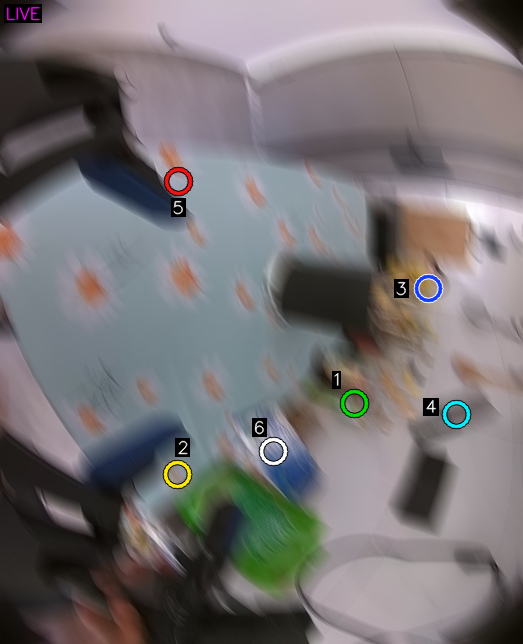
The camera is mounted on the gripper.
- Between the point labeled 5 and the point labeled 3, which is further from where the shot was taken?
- The point labeled 3
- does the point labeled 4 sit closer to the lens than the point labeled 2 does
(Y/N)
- N
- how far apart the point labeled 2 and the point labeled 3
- Roughly 114.8 cm
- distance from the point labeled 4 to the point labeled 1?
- Roughly 29.2 cm
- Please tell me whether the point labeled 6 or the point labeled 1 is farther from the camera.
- The point labeled 1
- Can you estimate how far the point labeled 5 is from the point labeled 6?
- Roughly 43.8 cm
